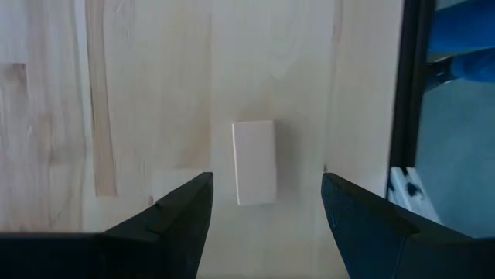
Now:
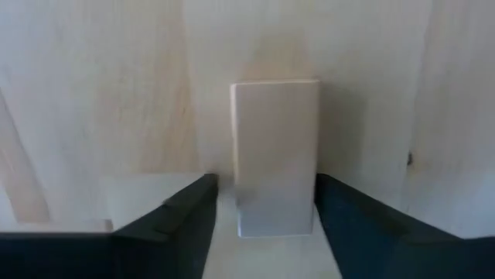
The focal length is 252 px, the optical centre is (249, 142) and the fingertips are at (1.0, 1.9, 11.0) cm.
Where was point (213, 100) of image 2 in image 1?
[222, 130]
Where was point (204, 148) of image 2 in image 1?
[216, 156]
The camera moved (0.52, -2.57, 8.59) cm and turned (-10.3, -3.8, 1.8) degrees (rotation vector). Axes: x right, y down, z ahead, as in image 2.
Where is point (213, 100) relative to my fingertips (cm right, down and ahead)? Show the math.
Same point in image 1: (222, 130)
Lens distortion: small
Corrected for the turn = (222, 130) rotated by (10.3, 3.8, -1.8) degrees = (237, 84)
Shift in x = 237 - 213 = 24 px
Pixels from centre = 237 - 249 = -12 px
Depth = (focal length * move right - pixels from centre * move ahead) / shift = (252 * 0.52 - (-12) * 8.59) / 24 = (131.04 - (-103.08)) / 24 = 234.12 / 24 = 9.8 cm
Right of the camera = (x - centre x) * depth / focal length = (213 - 249) * 9.8 / 252 = -1.4 cm
Down from the camera = (y - centre y) * depth / focal length = (100 - 142) * 9.8 / 252 = -1.6 cm
From the fingertips = (right, down, depth) - fingertips = (-1.4, -1.6, 9.8) - (1.0, 1.9, 11.0) = (-2.4, -3.5, -1.2) cm
Between the fingers? no
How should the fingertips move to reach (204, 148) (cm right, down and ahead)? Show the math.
Same point in image 1: (216, 156)
Lens distortion: small
Corrected for the turn = (216, 156) rotated by (10.3, 3.8, -1.8) degrees = (233, 111)
Shift in y = 111 - 148 = -37 px
Pixels from centre = 111 - 142 = -31 px
Depth = (focal length * move down - pixels from centre * move ahead) / shift = (252 * (-2.57) - (-31) * 8.59) / (-37) = (-647.64 - (-266.29)) / (-37) = -381.35 / (-37) = 10.3 cm
Right of the camera = (x - centre x) * depth / focal length = (204 - 249) * 10.3 / 252 = -1.8 cm
Down from the camera = (y - centre y) * depth / focal length = (148 - 142) * 10.3 / 252 = 0.2 cm
From the fingertips = (right, down, depth) - fingertips = (-1.8, 0.2, 10.3) - (1.0, 1.9, 11.0) = (-2.8, -1.7, -0.7) cm
Between the fingers? maybe
